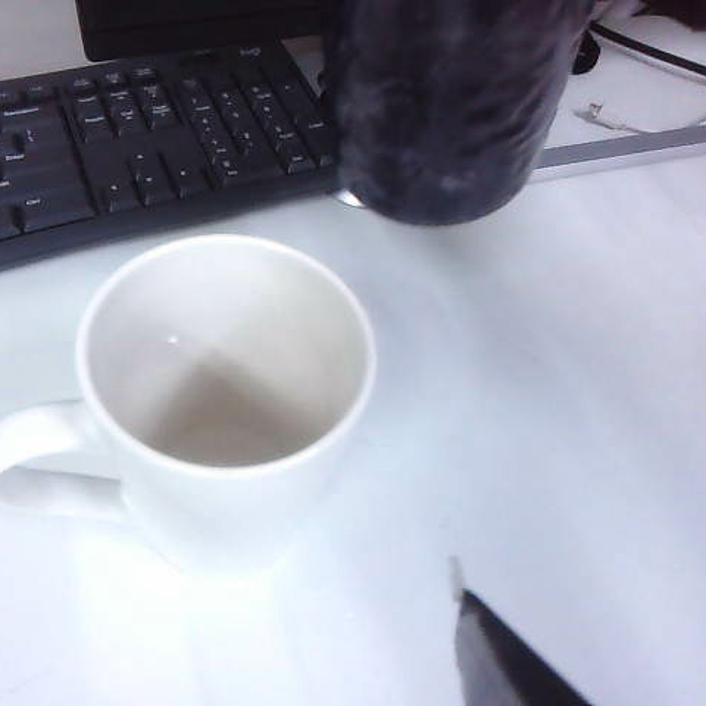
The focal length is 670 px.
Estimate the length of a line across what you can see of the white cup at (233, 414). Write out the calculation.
Physical size ≈ 7.7 cm
Opposite edges: (76, 344), (332, 459)
Size in pixels = √((332 - 76)² + (459 - 344)²) = 281 px
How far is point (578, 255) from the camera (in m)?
0.384
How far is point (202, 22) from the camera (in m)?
0.318
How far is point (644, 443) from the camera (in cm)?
31.9
